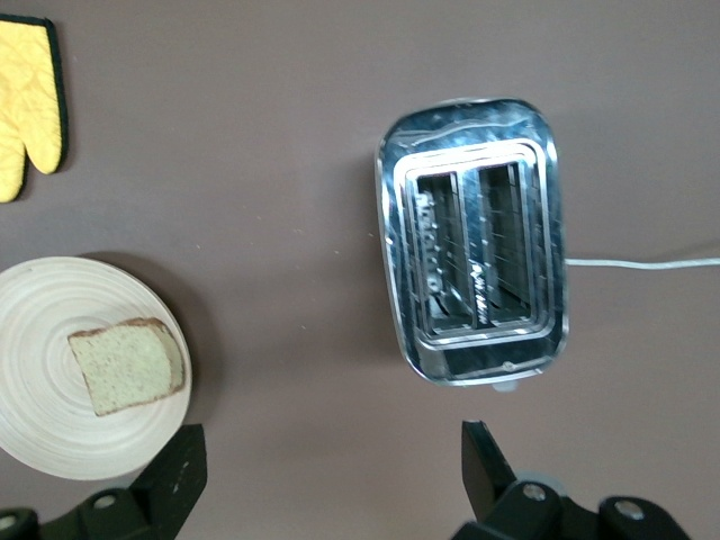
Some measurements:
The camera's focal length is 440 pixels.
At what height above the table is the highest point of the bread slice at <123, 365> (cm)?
4.3 cm
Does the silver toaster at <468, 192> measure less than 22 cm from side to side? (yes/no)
yes
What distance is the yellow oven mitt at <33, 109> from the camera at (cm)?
53.0 cm
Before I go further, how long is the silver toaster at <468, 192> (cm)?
24.6 cm
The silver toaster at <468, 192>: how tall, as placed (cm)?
18.1 cm
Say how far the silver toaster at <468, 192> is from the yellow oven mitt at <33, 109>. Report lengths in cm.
53.6 cm
